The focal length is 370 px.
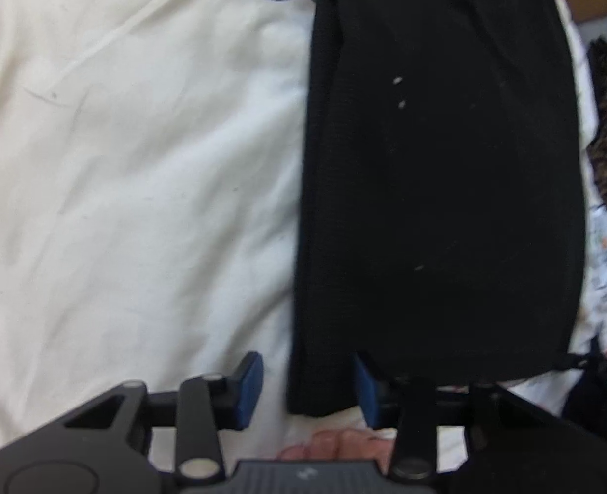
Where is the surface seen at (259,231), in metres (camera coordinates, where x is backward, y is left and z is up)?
(-0.168, 0.021, 0.007)

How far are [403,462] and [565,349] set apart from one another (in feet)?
0.932

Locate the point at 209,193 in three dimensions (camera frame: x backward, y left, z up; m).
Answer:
(-0.158, 0.043, 0.024)

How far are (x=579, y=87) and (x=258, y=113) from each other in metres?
0.337

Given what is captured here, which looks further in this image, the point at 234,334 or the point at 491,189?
the point at 491,189

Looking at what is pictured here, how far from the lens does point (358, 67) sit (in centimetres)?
17.5

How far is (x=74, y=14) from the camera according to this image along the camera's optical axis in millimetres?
144

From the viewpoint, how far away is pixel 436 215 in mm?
191

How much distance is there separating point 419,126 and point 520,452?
0.177 meters

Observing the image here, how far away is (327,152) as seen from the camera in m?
0.167

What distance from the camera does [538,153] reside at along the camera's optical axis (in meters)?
0.231

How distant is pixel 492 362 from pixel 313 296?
138mm

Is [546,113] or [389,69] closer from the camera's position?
[389,69]

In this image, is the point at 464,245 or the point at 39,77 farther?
the point at 464,245

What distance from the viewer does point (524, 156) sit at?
0.732 feet

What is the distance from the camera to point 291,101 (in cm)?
17.4

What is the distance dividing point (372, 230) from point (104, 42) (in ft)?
0.574

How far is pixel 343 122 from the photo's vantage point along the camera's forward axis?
0.558 feet

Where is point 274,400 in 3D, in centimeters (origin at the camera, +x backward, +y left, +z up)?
(-16.3, 1.4, -7.4)

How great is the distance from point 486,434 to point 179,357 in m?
0.130

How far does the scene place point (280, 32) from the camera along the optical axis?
0.575 ft
